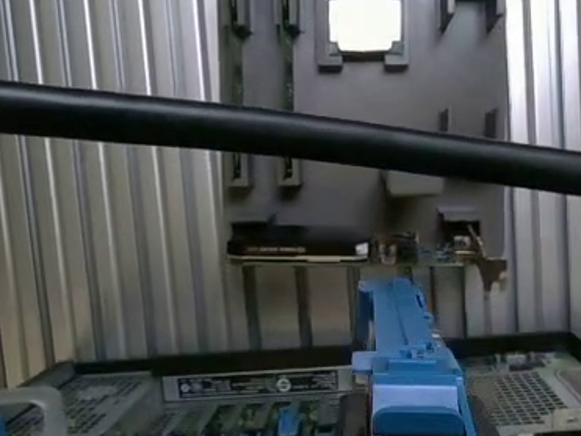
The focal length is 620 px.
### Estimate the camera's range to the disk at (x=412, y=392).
It's roughly 12.1 centimetres from the lens.

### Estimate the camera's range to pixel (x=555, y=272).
It's roughly 44.6 centimetres from the lens.

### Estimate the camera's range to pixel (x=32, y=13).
It's roughly 47.8 centimetres from the lens.

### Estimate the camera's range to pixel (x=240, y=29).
It's roughly 44.2 centimetres from the lens.

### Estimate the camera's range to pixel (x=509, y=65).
It's roughly 44.0 centimetres from the lens.

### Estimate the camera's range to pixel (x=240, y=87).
It's roughly 45.1 centimetres from the lens.

